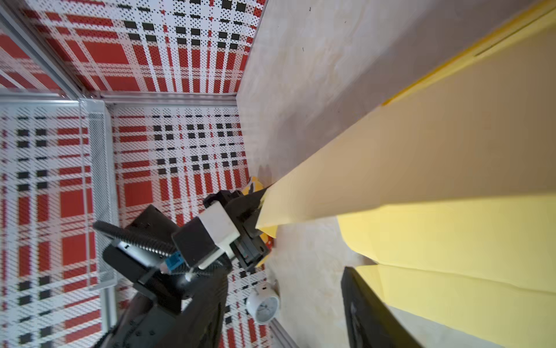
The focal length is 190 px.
1. I'd like the distance from the camera to pixel (374, 329). Use m. Answer in JSON.
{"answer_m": 0.062}
2. Does pixel (492, 261) appear deeper in the image than pixel (86, 45)? Answer in JSON.
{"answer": false}
3. Pixel (104, 88) is how far from the camera? Use m. Answer in JSON.
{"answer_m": 0.581}
4. If you stretched a string from pixel (492, 261) straight to pixel (374, 329), how long would it be? Use m. Answer in JSON.
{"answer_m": 0.136}
5. Find the depth of pixel (115, 140). Use m. Answer in JSON.
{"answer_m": 0.606}
6. What's the z-distance of pixel (119, 289) from the camera? Use m. Answer in JSON.
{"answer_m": 0.535}
7. Tell me how far into the scene pixel (252, 54) sits, measured from the camera. Use m. Answer in JSON.
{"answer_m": 0.512}
8. Report the point-to-point distance between pixel (104, 88) and pixel (119, 289). Use m. Answer in JSON.
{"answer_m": 0.544}
